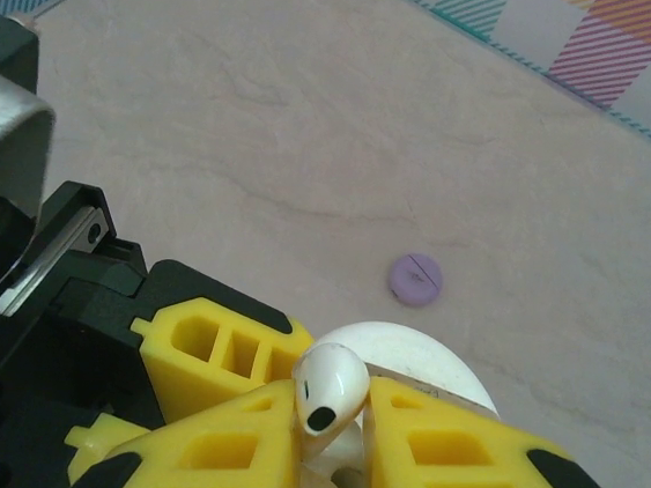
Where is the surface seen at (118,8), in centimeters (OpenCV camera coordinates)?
(-26.6, -30.2, 57.1)

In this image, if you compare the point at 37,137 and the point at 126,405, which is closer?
the point at 37,137

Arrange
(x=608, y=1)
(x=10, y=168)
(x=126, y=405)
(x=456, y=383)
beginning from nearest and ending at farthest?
1. (x=10, y=168)
2. (x=456, y=383)
3. (x=126, y=405)
4. (x=608, y=1)

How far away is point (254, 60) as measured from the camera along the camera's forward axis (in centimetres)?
54.7

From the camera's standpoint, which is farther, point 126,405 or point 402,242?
point 402,242

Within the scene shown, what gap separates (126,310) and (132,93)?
49.0cm

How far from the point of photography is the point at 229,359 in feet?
0.364

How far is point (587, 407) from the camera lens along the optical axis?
0.407 m

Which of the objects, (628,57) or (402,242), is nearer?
(402,242)

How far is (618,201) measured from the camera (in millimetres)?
494

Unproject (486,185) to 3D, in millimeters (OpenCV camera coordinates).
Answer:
(175, -64, 493)

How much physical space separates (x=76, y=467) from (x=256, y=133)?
0.455 m

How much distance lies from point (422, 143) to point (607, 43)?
240mm

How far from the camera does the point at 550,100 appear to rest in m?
0.545

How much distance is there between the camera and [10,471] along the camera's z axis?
0.263ft

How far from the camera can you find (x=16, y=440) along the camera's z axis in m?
0.083

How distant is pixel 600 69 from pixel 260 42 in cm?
41.2

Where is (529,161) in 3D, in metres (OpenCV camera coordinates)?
(0.230, -0.093, 0.509)

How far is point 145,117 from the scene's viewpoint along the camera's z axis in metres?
0.506

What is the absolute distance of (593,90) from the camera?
55.5cm

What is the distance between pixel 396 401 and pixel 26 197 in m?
0.070

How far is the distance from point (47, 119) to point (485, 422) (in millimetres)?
78

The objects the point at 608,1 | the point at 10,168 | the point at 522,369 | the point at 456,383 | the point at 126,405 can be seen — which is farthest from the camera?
the point at 608,1
